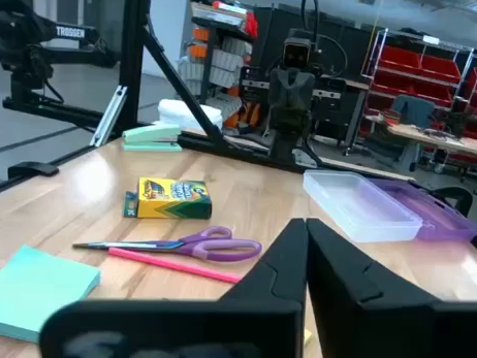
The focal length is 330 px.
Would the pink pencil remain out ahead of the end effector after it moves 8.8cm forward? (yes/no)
Yes
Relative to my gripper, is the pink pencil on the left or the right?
Left
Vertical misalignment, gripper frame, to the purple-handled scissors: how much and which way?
Down: 16.3cm
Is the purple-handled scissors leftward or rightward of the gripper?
Left
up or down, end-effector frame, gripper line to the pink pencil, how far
Down: 16.5cm
